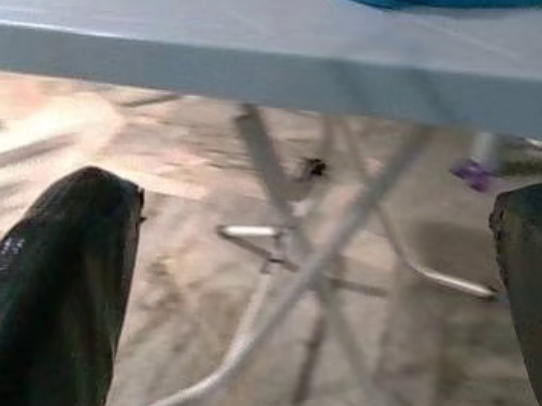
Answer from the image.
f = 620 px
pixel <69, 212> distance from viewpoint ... 7.8 cm
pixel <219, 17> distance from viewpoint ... 46.6 cm
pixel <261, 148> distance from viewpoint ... 72.3 cm
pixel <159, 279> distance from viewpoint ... 126.5 cm
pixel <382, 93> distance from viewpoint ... 40.3 cm
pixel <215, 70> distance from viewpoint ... 43.1 cm
